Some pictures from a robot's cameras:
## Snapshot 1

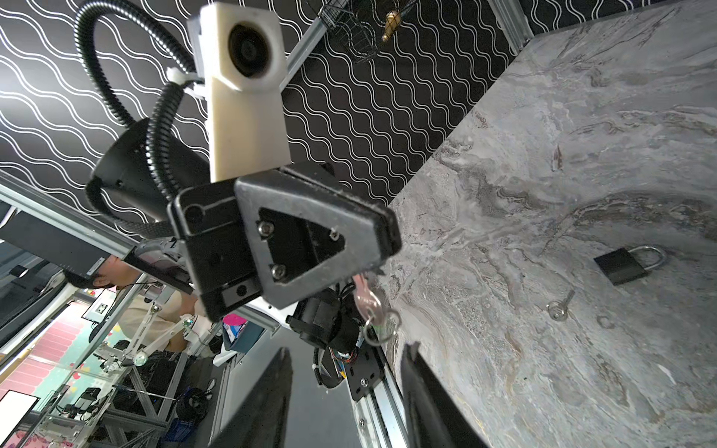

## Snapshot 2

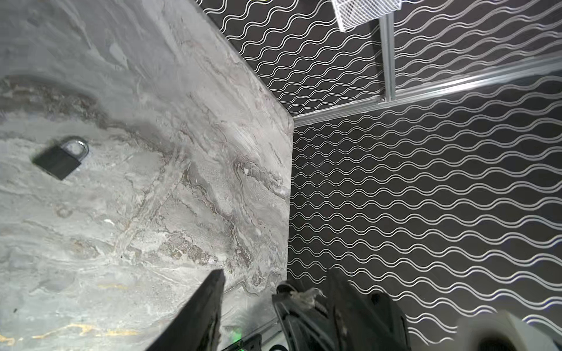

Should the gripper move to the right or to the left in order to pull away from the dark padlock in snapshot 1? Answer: Left
